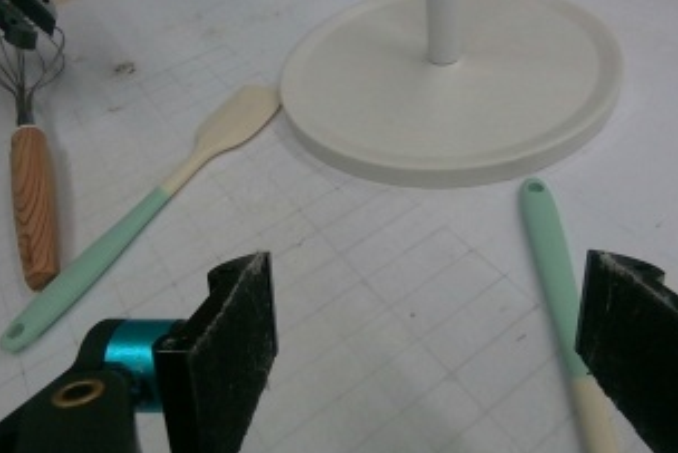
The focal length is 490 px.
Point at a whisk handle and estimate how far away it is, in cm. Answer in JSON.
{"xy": [30, 157], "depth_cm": 27.6}
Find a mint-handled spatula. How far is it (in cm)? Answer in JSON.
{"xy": [239, 117], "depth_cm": 30.5}
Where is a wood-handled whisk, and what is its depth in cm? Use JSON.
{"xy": [23, 70], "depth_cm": 38.4}
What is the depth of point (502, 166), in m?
0.237
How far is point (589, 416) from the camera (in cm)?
16.3
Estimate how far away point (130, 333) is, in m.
0.074
